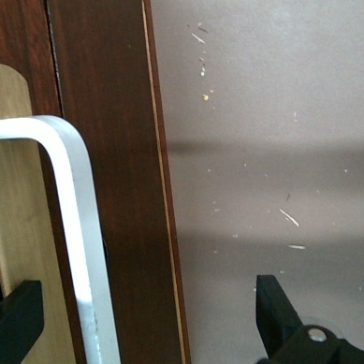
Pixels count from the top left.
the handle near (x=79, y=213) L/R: Left.
